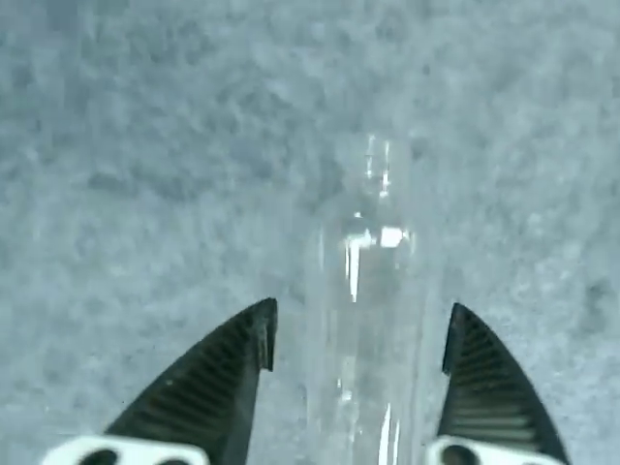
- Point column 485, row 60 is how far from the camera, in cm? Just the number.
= 13.3
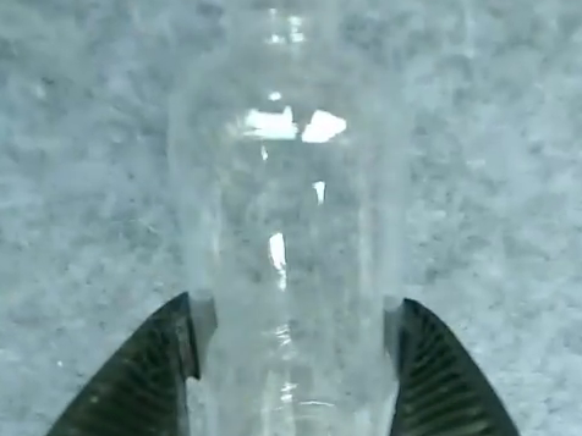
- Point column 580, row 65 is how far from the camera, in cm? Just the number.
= 11.0
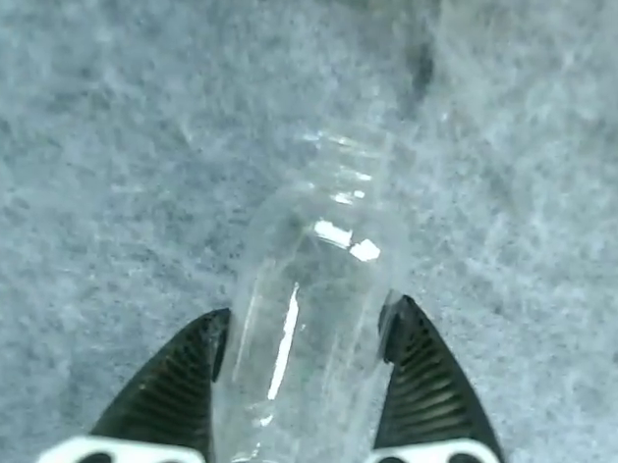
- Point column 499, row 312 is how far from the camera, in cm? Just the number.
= 13.6
